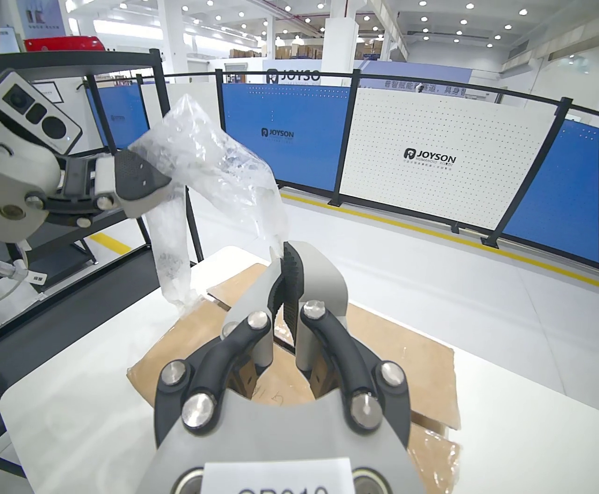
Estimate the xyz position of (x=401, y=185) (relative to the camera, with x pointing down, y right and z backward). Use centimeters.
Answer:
(-59.0, 103.0, -204.7)

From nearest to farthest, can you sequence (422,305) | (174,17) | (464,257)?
1. (422,305)
2. (464,257)
3. (174,17)

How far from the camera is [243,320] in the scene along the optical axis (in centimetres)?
8.9

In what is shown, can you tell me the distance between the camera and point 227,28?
176.78 inches

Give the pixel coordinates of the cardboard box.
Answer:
(398, 355)

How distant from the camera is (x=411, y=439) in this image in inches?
7.25

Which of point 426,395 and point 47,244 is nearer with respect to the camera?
point 426,395

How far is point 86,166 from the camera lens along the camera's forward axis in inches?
5.33

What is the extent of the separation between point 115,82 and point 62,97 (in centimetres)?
68.6

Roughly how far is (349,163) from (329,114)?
1.602 ft

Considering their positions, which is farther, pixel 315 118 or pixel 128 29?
pixel 128 29

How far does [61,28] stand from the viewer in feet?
7.55

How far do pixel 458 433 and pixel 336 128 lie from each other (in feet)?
7.34

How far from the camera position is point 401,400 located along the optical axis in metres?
0.06

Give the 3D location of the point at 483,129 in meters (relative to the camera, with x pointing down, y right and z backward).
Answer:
(-0.899, 1.441, -1.547)

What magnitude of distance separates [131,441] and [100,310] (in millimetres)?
565

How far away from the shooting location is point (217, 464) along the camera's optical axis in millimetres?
47

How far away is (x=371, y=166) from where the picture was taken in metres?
2.10
